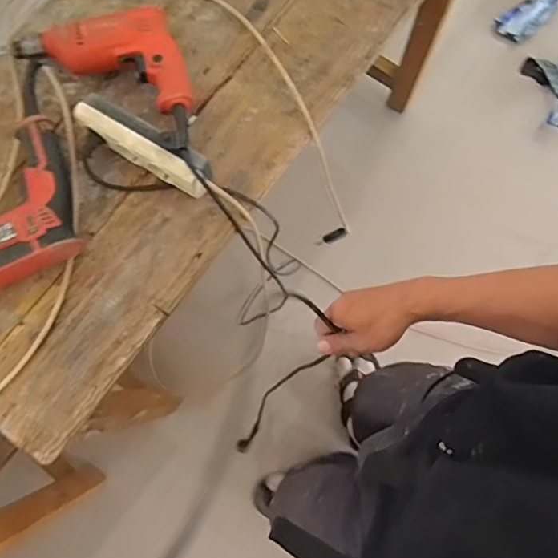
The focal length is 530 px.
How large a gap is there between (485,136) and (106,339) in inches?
56.42

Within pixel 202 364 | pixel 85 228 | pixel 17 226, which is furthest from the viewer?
pixel 202 364

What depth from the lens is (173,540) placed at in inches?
53.86

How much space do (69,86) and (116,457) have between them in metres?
0.971

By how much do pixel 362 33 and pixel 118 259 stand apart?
0.479m

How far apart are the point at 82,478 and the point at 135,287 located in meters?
0.757

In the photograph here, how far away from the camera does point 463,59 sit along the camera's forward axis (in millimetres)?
1570

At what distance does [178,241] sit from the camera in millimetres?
720

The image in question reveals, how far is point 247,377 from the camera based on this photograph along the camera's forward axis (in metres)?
1.571

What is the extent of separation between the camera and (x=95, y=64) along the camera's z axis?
722 millimetres

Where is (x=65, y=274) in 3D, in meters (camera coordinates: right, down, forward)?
(-0.283, -0.006, 0.711)

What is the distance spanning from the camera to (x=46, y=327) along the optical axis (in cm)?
69.7

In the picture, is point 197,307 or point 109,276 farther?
point 197,307

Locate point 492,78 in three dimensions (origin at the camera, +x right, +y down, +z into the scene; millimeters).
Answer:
(651, -612, 1590)

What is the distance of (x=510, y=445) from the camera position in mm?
349

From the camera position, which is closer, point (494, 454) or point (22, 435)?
point (494, 454)

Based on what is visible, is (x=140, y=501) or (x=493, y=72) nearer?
(x=140, y=501)

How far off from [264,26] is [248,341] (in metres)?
0.992

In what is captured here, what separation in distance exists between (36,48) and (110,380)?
464 mm

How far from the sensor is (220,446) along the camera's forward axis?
149.7cm

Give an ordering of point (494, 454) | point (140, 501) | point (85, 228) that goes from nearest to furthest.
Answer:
1. point (494, 454)
2. point (85, 228)
3. point (140, 501)

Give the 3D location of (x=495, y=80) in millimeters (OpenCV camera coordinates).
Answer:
(662, -605, 1592)

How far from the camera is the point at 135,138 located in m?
0.677
